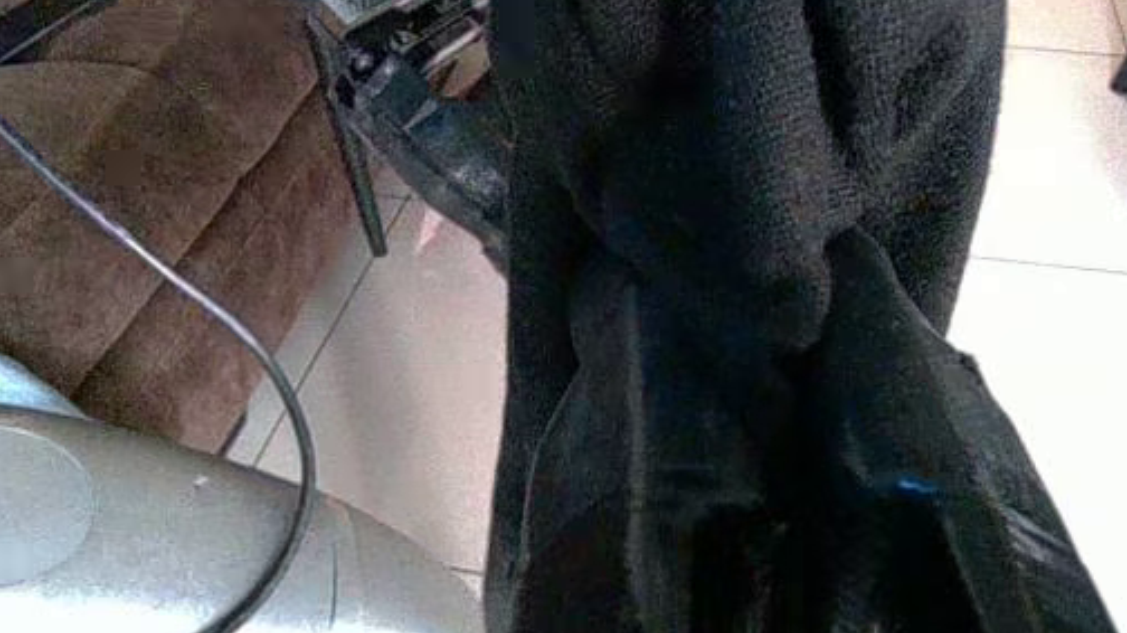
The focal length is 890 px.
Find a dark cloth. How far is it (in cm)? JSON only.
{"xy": [750, 3], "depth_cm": 6.1}
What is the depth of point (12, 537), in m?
0.245
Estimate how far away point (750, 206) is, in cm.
6.5
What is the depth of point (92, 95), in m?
0.812
